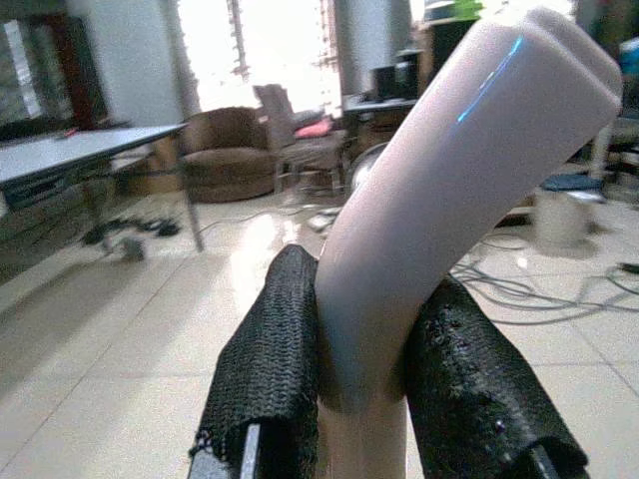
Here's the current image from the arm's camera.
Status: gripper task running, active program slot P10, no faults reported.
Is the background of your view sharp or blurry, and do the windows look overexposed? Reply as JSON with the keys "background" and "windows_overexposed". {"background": "blurry", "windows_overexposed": true}
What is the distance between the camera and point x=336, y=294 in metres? 0.073 m.
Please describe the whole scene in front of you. I'm holding a smooth, pale, bent cylindrical object between two dark, textured gripper fingers. Behind it is a room with a shiny tiled floor, a table on the left, a brown armchair and another chair near bright windows, and a desk further right. Cables and various small items are scattered on the floor.
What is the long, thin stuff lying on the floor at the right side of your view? It looks like several loose cables or cords trailing across the tiles.
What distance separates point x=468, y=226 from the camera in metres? 0.068 m.
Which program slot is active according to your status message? Slot P10.
